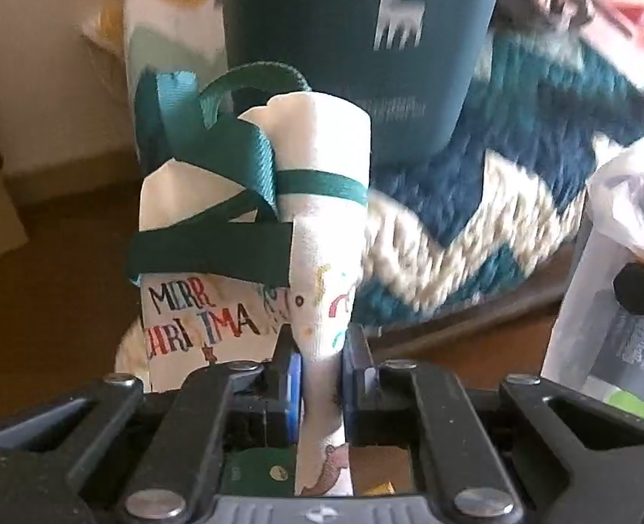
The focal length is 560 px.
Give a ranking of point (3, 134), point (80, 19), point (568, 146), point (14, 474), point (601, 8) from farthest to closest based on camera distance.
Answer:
1. point (601, 8)
2. point (3, 134)
3. point (80, 19)
4. point (568, 146)
5. point (14, 474)

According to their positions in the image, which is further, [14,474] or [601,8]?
[601,8]

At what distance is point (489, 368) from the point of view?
0.790m

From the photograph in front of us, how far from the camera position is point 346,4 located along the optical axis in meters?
0.329

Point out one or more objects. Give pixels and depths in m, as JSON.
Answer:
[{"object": "deer logo", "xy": [400, 15], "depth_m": 0.343}, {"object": "pale bag", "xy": [169, 19], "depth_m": 0.609}]

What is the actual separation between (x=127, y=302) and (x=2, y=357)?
21.8 cm

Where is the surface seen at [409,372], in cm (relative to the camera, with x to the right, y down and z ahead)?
(1.6, 2.0, 10.1)

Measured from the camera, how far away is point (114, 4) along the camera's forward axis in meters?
0.682

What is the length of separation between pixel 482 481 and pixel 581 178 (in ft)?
1.666

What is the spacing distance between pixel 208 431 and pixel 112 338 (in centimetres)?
77.1

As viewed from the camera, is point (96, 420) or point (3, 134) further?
point (3, 134)

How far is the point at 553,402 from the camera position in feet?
0.288

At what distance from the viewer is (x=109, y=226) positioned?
0.907 m

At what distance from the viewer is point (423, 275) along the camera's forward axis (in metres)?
0.508

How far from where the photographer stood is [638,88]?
1.970 feet

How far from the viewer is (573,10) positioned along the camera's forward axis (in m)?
0.635

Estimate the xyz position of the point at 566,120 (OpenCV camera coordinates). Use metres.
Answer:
(0.262, -0.146, 0.547)

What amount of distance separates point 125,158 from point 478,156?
65.5 cm
